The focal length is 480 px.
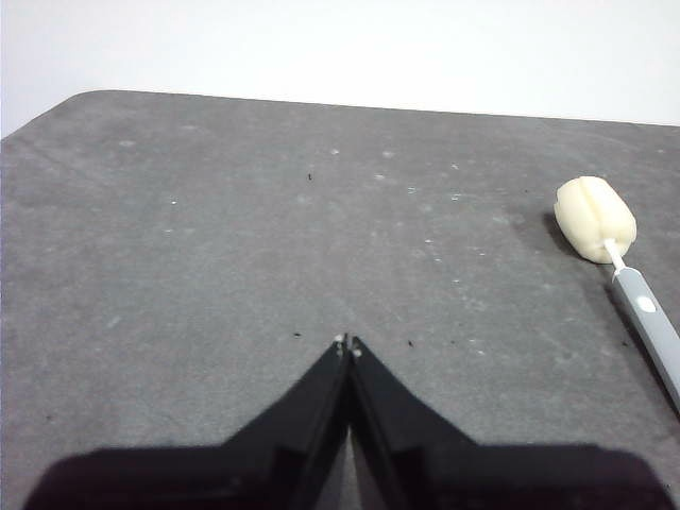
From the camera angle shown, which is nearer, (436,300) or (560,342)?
(560,342)

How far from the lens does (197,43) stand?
669 millimetres

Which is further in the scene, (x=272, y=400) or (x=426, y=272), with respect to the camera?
(x=426, y=272)

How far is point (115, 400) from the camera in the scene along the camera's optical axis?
252mm

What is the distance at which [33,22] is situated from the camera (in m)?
0.644

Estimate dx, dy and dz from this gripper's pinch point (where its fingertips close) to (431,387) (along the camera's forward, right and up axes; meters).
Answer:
(0.144, 0.048, -0.048)

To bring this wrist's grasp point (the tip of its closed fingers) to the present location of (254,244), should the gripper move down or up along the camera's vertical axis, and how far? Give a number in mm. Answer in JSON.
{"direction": "up", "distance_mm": 36}

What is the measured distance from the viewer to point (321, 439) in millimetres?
88

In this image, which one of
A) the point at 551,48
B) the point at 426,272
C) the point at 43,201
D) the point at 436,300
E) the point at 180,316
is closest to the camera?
the point at 180,316

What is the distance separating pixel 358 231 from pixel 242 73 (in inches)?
15.65

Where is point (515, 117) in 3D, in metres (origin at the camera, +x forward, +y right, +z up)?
(0.744, 0.258, 0.213)

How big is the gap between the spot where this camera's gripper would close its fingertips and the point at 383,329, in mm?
184

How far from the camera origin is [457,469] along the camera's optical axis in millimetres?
54

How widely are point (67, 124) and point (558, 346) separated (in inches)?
22.71

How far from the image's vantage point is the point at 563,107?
740 millimetres

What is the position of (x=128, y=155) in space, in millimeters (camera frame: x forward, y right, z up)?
(512, -233, 106)

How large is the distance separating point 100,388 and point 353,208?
0.266 meters

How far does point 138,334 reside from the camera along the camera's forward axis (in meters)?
0.293

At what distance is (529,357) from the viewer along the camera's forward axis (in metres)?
0.304

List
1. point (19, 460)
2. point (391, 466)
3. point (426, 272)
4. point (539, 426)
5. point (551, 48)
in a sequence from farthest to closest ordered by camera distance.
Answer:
point (551, 48) → point (426, 272) → point (539, 426) → point (19, 460) → point (391, 466)

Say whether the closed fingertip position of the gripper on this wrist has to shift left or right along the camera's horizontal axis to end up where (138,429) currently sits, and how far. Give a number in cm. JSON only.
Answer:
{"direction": "left", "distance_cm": 10.3}

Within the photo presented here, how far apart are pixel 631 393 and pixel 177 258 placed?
1.032ft

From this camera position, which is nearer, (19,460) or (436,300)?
(19,460)

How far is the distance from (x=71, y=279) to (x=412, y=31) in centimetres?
54.8

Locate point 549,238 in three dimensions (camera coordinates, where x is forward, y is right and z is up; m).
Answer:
(0.435, 0.181, 0.016)

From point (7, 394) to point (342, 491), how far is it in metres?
0.179

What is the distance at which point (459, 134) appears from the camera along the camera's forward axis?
660mm
